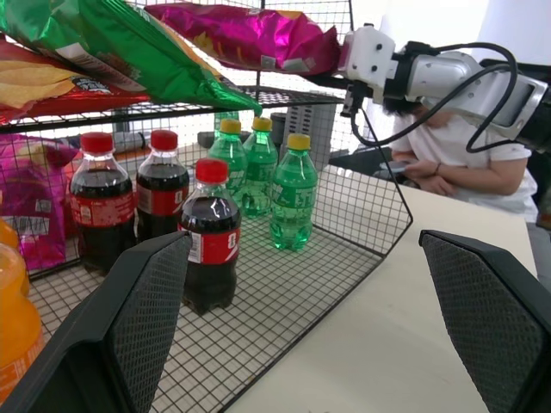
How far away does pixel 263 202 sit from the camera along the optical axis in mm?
528

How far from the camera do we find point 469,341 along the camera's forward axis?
0.078 meters

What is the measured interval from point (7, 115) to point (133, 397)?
0.141m

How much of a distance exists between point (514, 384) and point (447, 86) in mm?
347

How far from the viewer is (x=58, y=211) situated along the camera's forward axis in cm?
38.8

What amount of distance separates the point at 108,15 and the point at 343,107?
0.252 metres

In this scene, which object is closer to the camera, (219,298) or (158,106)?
(158,106)

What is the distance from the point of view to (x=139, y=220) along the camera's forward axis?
0.388m

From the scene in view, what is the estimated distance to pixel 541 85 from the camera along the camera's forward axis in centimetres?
31.5

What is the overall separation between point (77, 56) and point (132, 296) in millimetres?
167

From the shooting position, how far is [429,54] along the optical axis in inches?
13.85

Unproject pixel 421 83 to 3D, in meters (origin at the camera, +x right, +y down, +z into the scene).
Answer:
(0.155, -0.132, 0.350)

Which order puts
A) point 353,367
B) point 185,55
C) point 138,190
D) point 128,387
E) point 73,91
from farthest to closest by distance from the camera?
point 138,190 > point 353,367 > point 185,55 > point 73,91 > point 128,387

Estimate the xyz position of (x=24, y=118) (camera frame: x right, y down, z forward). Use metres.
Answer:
(-0.118, -0.044, 0.158)

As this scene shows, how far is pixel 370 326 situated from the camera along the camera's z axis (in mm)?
347

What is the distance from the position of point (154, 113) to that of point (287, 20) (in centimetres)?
18.7

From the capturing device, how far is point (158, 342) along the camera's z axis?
77 mm

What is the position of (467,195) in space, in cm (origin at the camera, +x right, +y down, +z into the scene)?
(58.0, -4.2, 100.4)

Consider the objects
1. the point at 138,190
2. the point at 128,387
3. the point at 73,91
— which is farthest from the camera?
the point at 138,190

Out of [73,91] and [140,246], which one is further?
[73,91]

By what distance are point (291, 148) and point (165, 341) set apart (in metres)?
0.356

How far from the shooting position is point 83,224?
0.334 meters
